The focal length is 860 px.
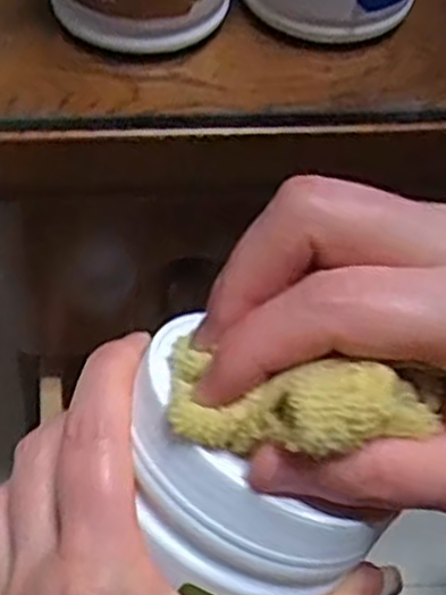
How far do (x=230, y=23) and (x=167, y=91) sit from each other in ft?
0.183

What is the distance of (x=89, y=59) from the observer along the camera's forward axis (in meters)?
0.416

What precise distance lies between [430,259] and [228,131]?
0.673 feet

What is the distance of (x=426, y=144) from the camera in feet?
1.414

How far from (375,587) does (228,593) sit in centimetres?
5.2

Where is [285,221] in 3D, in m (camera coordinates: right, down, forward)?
(0.015, -0.018, 0.215)

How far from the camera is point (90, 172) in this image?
1.354 ft

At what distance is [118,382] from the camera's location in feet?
0.799

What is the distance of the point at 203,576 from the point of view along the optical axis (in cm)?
23.2

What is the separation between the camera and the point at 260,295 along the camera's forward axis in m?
0.223

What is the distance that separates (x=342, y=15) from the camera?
0.424 meters

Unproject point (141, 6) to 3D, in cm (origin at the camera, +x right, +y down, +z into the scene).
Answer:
(-3.8, -13.1, 39.7)

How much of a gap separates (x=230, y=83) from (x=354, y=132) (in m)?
0.063

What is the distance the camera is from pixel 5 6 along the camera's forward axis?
435mm

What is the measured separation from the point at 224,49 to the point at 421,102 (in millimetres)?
97

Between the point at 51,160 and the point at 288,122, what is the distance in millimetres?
112

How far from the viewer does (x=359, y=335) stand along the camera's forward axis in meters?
0.205

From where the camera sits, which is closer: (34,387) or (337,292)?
(337,292)

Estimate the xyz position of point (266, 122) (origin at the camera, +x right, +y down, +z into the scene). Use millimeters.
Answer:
(19, -80, 405)
